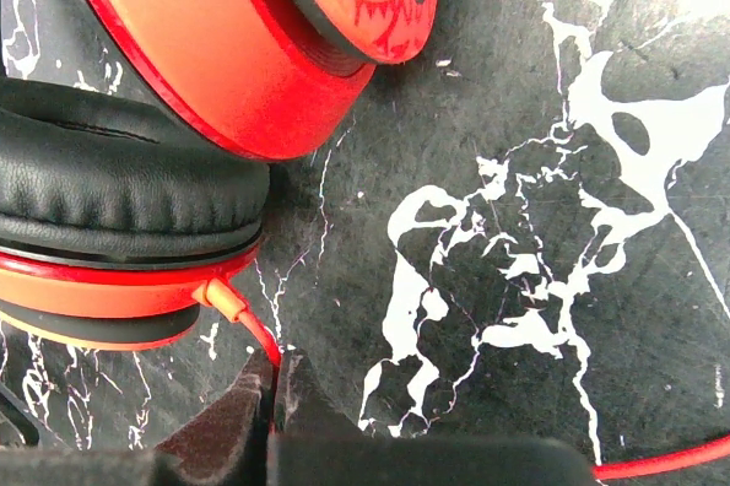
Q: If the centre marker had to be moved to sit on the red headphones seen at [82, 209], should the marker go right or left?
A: left
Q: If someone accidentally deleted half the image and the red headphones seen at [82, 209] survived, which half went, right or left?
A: right
